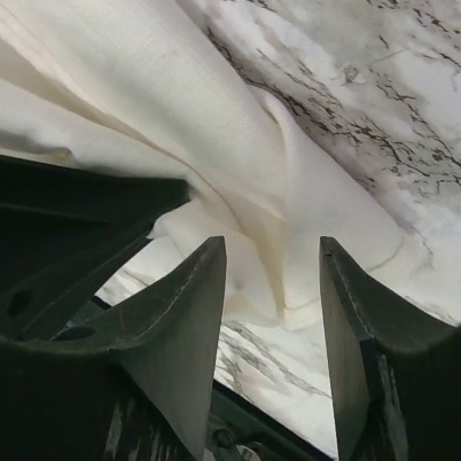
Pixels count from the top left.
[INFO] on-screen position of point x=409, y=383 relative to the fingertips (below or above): Below.
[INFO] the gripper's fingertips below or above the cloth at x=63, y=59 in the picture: Below.
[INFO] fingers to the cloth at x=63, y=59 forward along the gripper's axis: 75 millimeters.
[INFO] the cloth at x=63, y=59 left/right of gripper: Left.
